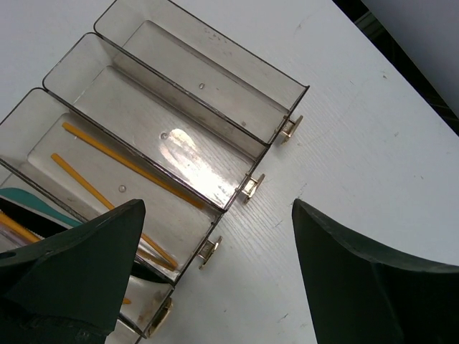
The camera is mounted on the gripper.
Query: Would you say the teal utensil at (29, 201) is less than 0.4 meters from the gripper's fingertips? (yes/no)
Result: Yes
